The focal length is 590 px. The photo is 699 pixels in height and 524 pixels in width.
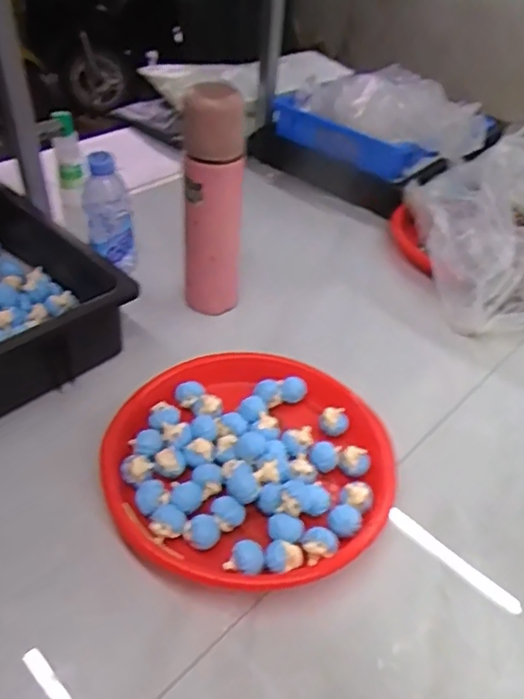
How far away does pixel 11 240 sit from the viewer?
2.438 ft

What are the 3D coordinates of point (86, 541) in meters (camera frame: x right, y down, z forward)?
(-0.141, 0.154, 0.475)

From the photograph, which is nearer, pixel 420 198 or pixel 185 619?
pixel 185 619

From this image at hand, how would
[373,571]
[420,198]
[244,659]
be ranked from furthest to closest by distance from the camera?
[420,198] → [373,571] → [244,659]

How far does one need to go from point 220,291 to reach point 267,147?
42.3cm

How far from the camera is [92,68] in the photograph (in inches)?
98.49

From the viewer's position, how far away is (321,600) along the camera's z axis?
46.2cm

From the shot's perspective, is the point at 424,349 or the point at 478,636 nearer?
the point at 478,636

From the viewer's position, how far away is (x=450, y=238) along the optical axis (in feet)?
2.500

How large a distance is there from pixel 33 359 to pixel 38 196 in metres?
0.294

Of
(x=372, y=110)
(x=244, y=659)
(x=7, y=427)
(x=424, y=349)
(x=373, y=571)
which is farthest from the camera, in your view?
(x=372, y=110)

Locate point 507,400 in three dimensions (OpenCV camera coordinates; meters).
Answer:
(0.267, 0.055, 0.641)

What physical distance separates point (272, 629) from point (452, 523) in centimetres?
18.3

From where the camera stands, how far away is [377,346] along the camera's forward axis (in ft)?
2.276

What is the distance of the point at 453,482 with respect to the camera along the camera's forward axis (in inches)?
21.78

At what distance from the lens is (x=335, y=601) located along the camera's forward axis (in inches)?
18.17

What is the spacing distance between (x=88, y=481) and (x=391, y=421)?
30.4cm

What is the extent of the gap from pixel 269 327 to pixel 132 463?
0.848 feet

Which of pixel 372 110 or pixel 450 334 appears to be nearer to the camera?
pixel 450 334

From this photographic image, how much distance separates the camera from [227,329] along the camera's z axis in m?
0.706

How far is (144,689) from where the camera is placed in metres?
0.410

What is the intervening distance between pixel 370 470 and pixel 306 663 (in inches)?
6.83

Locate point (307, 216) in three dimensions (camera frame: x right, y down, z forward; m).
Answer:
(0.069, -0.201, 0.890)
